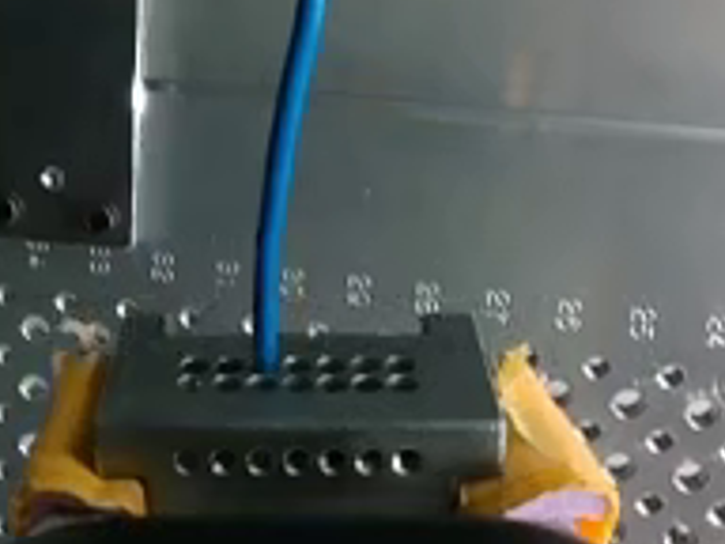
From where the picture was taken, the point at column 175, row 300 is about 341 millimeters away.
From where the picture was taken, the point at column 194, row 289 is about 339 millimeters away.
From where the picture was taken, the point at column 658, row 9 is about 304 millimeters away.
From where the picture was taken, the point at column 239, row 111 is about 323 millimeters away.
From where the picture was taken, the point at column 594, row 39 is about 308 millimeters away.
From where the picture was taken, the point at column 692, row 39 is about 305 millimeters away.
